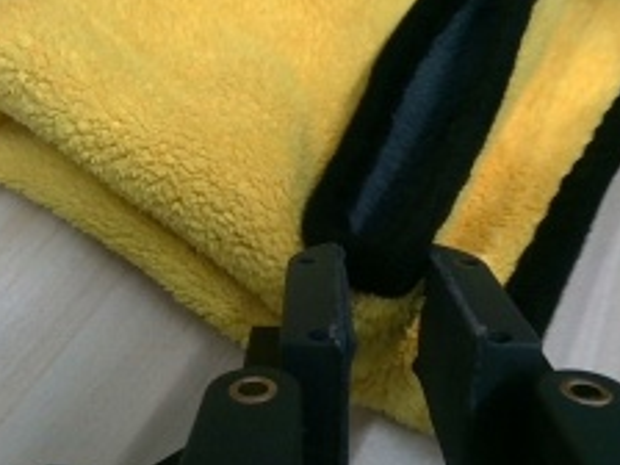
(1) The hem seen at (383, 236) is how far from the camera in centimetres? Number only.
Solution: 10.3
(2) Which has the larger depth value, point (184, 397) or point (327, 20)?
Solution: point (327, 20)
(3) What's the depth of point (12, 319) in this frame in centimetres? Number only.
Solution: 12.6
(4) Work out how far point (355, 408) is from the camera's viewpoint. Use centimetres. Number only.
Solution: 12.6
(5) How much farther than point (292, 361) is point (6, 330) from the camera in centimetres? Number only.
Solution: 5.1
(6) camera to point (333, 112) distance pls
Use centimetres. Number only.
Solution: 14.2
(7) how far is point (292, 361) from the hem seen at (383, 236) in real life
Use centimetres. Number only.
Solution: 3.6
